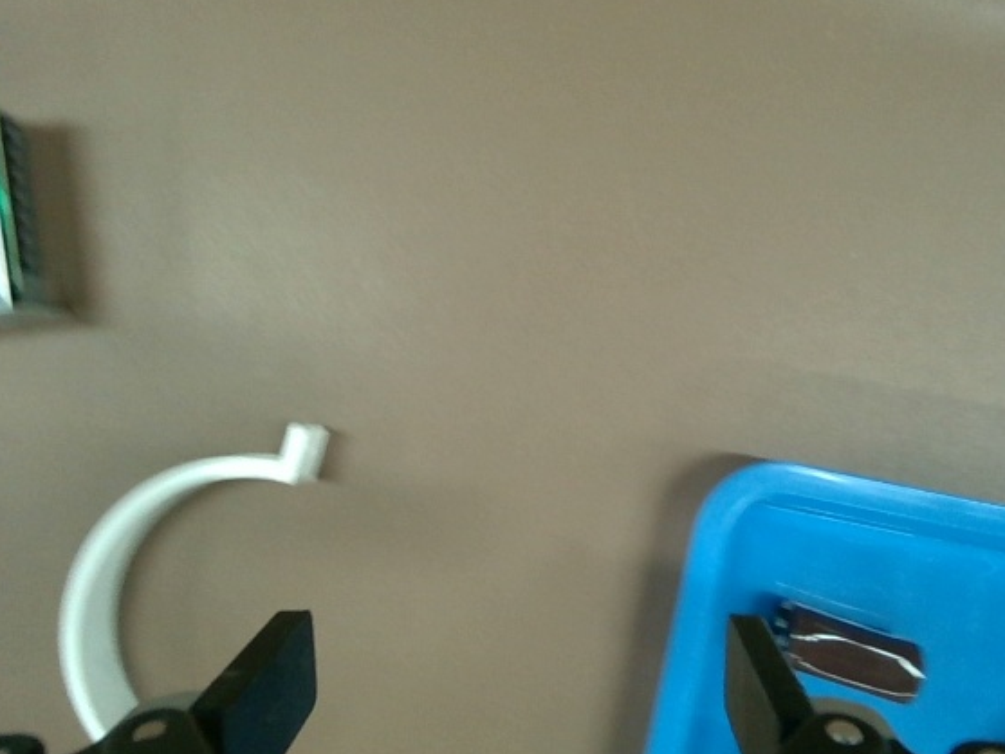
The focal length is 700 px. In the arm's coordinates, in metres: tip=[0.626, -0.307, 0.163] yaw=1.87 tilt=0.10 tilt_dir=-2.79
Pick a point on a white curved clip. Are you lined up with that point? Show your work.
White curved clip: pixel (101, 695)
Going straight down, the gripper lands at: (544, 521)
Offset right in the image ~ -0.204 m
Offset up in the image ~ -0.075 m
Image right, in the arm's axes = (cos(yaw), sin(yaw)) = (cos(1.87), sin(1.87)) = (-0.295, 0.956)
Image up, in the arm's axes = (-sin(yaw), cos(yaw)) = (-0.956, -0.295)
Move = offset right * image right + offset up * image up = -0.204 * (-0.295, 0.956) + (-0.075) * (-0.956, -0.295) = (0.132, -0.173) m
New position = tip + move = (0.626, -0.307) + (0.132, -0.173) = (0.758, -0.480) m
Distance to move = sqrt(0.132**2 + (-0.173)**2) = 0.218 m
Lined up (within 0.02 m)? 0.218 >= 0.02, so no
